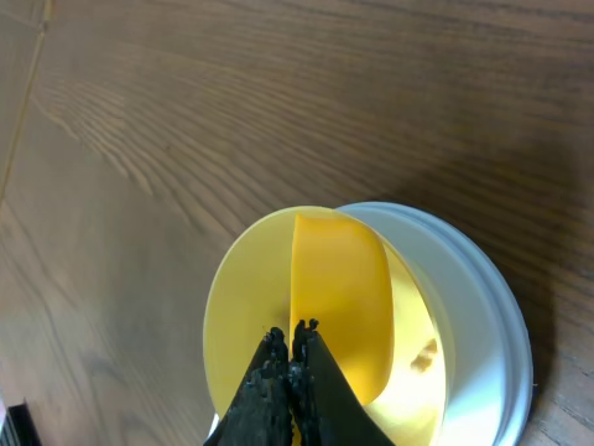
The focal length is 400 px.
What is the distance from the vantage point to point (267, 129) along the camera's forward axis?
30.8 centimetres

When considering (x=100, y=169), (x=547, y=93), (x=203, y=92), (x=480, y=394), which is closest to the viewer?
(x=480, y=394)

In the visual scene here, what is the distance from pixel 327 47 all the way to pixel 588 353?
230mm

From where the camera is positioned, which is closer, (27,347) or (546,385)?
(546,385)

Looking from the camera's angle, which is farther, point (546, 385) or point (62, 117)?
point (62, 117)

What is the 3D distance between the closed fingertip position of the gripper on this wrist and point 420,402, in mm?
66

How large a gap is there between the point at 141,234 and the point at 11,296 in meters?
0.41

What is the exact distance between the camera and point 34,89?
68.9 cm

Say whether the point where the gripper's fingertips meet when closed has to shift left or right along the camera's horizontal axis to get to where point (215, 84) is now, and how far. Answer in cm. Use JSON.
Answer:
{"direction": "left", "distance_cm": 6.8}

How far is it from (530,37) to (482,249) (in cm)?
10.6

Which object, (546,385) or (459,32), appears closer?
(546,385)

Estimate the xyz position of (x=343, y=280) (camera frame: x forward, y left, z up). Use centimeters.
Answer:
(11.6, -1.3, -1.7)

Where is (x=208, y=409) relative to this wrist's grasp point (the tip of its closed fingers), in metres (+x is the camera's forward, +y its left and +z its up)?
(0.220, 0.066, -0.114)

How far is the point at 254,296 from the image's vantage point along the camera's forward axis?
0.20m

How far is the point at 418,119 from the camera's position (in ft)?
0.76

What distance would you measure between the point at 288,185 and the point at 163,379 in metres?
0.21

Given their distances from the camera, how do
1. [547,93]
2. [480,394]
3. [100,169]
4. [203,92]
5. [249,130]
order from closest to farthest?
[480,394], [547,93], [249,130], [203,92], [100,169]

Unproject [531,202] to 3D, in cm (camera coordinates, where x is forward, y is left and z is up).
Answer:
(19.2, -11.0, 1.0)

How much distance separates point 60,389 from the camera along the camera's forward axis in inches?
19.31

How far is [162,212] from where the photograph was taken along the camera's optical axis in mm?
386

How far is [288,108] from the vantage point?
29.6 cm

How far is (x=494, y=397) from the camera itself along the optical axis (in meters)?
0.16

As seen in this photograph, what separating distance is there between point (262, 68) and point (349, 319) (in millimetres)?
257

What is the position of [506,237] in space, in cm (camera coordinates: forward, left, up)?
(19.7, -10.1, -0.7)

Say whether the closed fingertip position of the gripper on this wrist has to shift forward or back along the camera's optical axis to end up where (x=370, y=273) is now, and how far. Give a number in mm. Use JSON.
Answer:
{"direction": "forward", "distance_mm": 25}

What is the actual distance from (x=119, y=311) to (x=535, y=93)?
407 millimetres

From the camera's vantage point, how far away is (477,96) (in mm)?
213
